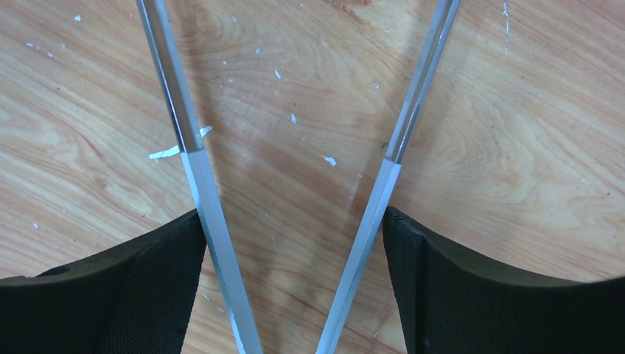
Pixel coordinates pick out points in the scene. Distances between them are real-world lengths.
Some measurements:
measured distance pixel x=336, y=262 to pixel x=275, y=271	3.1cm.
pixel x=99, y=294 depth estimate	7.1cm.
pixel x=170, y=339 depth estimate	10.8cm.
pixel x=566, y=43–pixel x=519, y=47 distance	2.1cm.
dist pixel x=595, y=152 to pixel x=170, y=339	19.7cm.
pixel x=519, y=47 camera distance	14.2cm.
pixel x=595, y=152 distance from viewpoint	14.7cm.
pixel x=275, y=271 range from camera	15.7cm.
